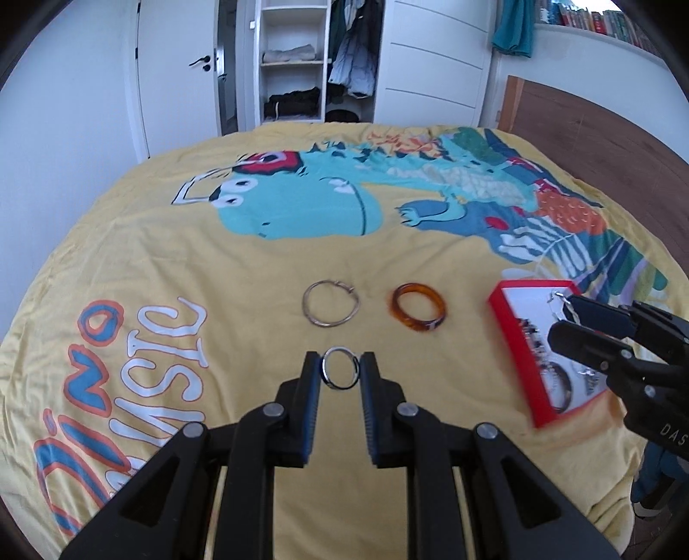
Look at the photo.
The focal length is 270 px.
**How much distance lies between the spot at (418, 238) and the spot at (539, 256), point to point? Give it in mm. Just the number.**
275

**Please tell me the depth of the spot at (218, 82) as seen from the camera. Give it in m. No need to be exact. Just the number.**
1.14

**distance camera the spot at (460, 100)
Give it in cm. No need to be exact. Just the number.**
121

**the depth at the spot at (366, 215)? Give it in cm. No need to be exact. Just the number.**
48

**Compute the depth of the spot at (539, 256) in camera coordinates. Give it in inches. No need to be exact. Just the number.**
17

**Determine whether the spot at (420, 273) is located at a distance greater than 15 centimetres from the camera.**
Yes

